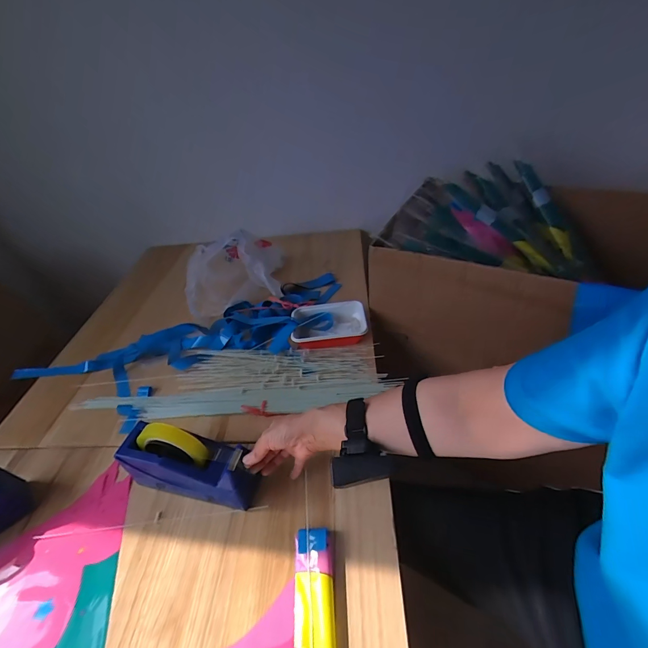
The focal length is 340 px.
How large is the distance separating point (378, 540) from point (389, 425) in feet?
0.683

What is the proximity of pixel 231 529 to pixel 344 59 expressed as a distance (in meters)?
0.633

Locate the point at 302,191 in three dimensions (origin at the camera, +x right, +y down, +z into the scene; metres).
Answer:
(-0.054, -0.332, 0.845)

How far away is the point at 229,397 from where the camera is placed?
26.70 inches

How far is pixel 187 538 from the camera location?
1.643 feet

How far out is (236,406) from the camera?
65.8 cm

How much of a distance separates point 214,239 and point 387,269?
2.520 feet

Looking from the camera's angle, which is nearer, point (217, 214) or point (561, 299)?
point (561, 299)

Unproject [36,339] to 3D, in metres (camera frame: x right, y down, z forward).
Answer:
(-0.857, 0.045, 1.002)

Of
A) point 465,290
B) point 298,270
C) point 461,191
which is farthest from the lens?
point 298,270

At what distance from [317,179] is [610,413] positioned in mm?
710

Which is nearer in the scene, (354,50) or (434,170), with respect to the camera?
(354,50)

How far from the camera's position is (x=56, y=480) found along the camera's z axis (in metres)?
0.595

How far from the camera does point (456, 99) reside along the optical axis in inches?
20.60

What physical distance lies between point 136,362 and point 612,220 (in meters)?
1.143

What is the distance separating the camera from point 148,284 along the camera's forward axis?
51.84 inches

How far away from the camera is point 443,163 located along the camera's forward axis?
74.3cm

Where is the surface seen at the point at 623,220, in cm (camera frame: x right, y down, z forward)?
(67.8, -23.5, 76.0)

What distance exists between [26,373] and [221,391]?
50.6cm

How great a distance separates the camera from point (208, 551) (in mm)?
487

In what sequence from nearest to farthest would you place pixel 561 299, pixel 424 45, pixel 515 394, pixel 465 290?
pixel 515 394 → pixel 424 45 → pixel 561 299 → pixel 465 290

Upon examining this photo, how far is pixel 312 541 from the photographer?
468mm

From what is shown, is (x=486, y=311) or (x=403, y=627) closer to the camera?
(x=403, y=627)
